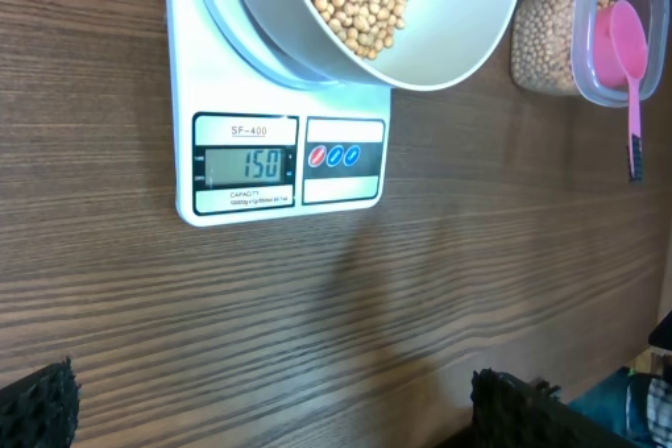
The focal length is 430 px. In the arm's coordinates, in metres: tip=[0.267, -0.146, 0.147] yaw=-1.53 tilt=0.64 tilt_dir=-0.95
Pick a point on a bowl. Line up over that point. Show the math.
Bowl: at (449, 37)
Spot straight below the gripper: (123, 268)
Gap right in the image ≈ 0.158 m
Gap up in the image ≈ 0.129 m
Image right, in the arm's axes = (cos(yaw), sin(yaw)) = (cos(-1.53), sin(-1.53)) = (0.041, -0.999)
Image up, in the arm's axes = (-sin(yaw), cos(yaw)) = (0.999, 0.041)
Move = gap right × image right + gap up × image up = 0.158 × (0.041, -0.999) + 0.129 × (0.999, 0.041) = (0.135, -0.153) m
New position = tip + move = (0.267, -0.146) + (0.135, -0.153) = (0.402, -0.299) m
Distance to move = √(0.135² + (-0.153)²) = 0.204 m
Lined up before the move (within 0.02 m)? 0.204 ≥ 0.02, so no
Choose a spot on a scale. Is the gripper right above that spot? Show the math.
Scale: at (280, 129)
Spot straight below the gripper: (123, 268)
Gap right in the image ≈ 0.085 m
Gap up in the image ≈ 0.079 m
Image right, in the arm's axes = (cos(yaw), sin(yaw)) = (cos(-1.53), sin(-1.53)) = (0.041, -0.999)
Image up, in the arm's axes = (-sin(yaw), cos(yaw)) = (0.999, 0.041)
Move = gap right × image right + gap up × image up = 0.085 × (0.041, -0.999) + 0.079 × (0.999, 0.041) = (0.082, -0.082) m
New position = tip + move = (0.267, -0.146) + (0.082, -0.082) = (0.349, -0.228) m
Distance to move = √(0.082² + (-0.082)²) = 0.116 m
Lined up (within 0.02 m)? 0.116 ≥ 0.02, so no
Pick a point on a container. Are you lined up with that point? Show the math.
Container: at (552, 65)
Spot straight below the gripper: (123, 268)
Gap right in the image ≈ 0.352 m
Gap up in the image ≈ 0.154 m
Image right, in the arm's axes = (cos(yaw), sin(yaw)) = (cos(-1.53), sin(-1.53)) = (0.041, -0.999)
Image up, in the arm's axes = (-sin(yaw), cos(yaw)) = (0.999, 0.041)
Move = gap right × image right + gap up × image up = 0.352 × (0.041, -0.999) + 0.154 × (0.999, 0.041) = (0.168, -0.345) m
New position = tip + move = (0.267, -0.146) + (0.168, -0.345) = (0.435, -0.491) m
Distance to move = √(0.168² + (-0.345)²) = 0.384 m
Lined up (within 0.02 m)? 0.384 ≥ 0.02, so no
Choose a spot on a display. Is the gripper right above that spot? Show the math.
Display: at (236, 165)
Spot straight below the gripper: (123, 268)
Gap right in the image ≈ 0.058 m
Gap up in the image ≈ 0.057 m
Image right, in the arm's axes = (cos(yaw), sin(yaw)) = (cos(-1.53), sin(-1.53)) = (0.041, -0.999)
Image up, in the arm's axes = (-sin(yaw), cos(yaw)) = (0.999, 0.041)
Move = gap right × image right + gap up × image up = 0.058 × (0.041, -0.999) + 0.057 × (0.999, 0.041) = (0.059, -0.056) m
New position = tip + move = (0.267, -0.146) + (0.059, -0.056) = (0.326, -0.202) m
Distance to move = √(0.059² + (-0.056)²) = 0.081 m
Lined up (within 0.02 m)? 0.081 ≥ 0.02, so no
